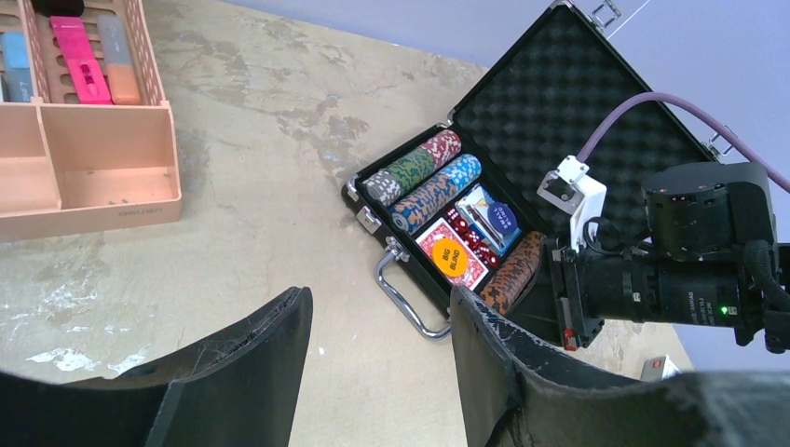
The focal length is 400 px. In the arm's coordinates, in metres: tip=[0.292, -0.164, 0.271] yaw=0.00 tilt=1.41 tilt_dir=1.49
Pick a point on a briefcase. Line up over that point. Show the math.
Briefcase: at (442, 199)
Spot straight below the gripper: (256, 398)
Gap right in the picture ≈ 0.172 m
Gap up in the picture ≈ 0.234 m
Picture right, in the arm's axes = (cos(yaw), sin(yaw)) = (cos(0.00), sin(0.00)) = (1.000, 0.000)
Picture up, in the arm's axes = (-sin(yaw), cos(yaw)) = (0.000, 1.000)
Move = gap right * picture right + gap up * picture up = 0.172 * (1.000, 0.000) + 0.234 * (0.000, 1.000) = (0.172, 0.234) m
Goal = tip + move = (0.292, -0.164) + (0.172, 0.234) = (0.464, 0.070) m
Length of the move = sqrt(0.172^2 + 0.234^2) = 0.290 m
Already lined up (within 0.02 m)? 0.290 >= 0.02, so no
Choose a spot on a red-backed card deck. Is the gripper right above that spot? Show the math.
Red-backed card deck: at (440, 230)
Spot straight below the gripper: (256, 398)
Gap right in the picture ≈ 0.178 m
Gap up in the picture ≈ 0.201 m
Picture right, in the arm's axes = (cos(yaw), sin(yaw)) = (cos(0.00), sin(0.00)) = (1.000, 0.000)
Picture up, in the arm's axes = (-sin(yaw), cos(yaw)) = (0.000, 1.000)
Move = gap right * picture right + gap up * picture up = 0.178 * (1.000, 0.000) + 0.201 * (0.000, 1.000) = (0.178, 0.201) m
Goal = tip + move = (0.292, -0.164) + (0.178, 0.201) = (0.470, 0.037) m
Length of the move = sqrt(0.178^2 + 0.201^2) = 0.268 m
Lined up (within 0.02 m)? 0.268 >= 0.02, so no
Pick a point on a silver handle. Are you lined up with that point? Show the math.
Silver handle: at (434, 335)
Spot straight below the gripper: (256, 398)
Gap right in the picture ≈ 0.176 m
Gap up in the picture ≈ 0.076 m
Picture right, in the arm's axes = (cos(yaw), sin(yaw)) = (cos(0.00), sin(0.00)) = (1.000, 0.000)
Picture up, in the arm's axes = (-sin(yaw), cos(yaw)) = (0.000, 1.000)
Move = gap right * picture right + gap up * picture up = 0.176 * (1.000, 0.000) + 0.076 * (0.000, 1.000) = (0.176, 0.076) m
Goal = tip + move = (0.292, -0.164) + (0.176, 0.076) = (0.468, -0.088) m
Length of the move = sqrt(0.176^2 + 0.076^2) = 0.192 m
Lined up (within 0.02 m)? 0.192 >= 0.02, so no
